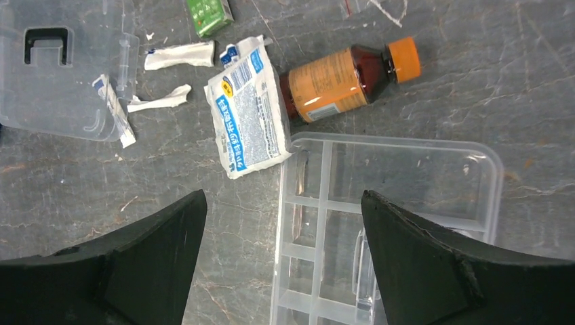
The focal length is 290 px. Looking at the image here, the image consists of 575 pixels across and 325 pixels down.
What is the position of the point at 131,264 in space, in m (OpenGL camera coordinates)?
(-0.041, -0.027, -0.078)

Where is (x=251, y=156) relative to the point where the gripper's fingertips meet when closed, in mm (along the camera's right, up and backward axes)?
(-26, 22, -87)

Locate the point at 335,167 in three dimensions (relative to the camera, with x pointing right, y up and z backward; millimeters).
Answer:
(42, -3, -253)

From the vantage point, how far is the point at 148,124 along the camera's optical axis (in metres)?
0.324

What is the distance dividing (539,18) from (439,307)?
8.89 inches

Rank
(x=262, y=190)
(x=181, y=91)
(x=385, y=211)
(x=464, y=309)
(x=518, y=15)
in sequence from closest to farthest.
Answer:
(x=464, y=309) → (x=385, y=211) → (x=518, y=15) → (x=262, y=190) → (x=181, y=91)

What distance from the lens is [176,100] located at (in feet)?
0.965

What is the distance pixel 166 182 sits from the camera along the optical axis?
31.9cm

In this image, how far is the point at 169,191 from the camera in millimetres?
319

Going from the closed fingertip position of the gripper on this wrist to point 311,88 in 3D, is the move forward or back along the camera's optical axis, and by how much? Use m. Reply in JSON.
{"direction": "forward", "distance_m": 0.061}

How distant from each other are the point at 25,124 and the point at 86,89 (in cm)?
13.1

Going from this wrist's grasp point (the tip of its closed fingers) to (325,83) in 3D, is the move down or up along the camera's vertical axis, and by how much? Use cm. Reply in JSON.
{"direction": "up", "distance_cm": 7.3}

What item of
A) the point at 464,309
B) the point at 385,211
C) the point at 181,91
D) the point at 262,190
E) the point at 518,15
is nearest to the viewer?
the point at 464,309

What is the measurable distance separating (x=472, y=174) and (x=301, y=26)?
18.3cm

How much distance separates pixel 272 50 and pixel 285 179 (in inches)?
4.67

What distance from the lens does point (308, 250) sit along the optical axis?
0.869 feet

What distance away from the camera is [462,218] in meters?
0.221

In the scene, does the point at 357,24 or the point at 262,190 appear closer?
the point at 357,24

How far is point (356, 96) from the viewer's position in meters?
0.207

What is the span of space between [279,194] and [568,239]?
214mm

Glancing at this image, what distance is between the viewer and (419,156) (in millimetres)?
229

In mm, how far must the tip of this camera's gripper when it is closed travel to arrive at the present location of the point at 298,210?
121

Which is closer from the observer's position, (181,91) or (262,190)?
(262,190)

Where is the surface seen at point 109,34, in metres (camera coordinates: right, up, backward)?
(-0.185, 0.136, -0.305)

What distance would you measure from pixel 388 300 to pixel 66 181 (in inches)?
16.60

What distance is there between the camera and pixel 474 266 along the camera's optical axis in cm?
6.0
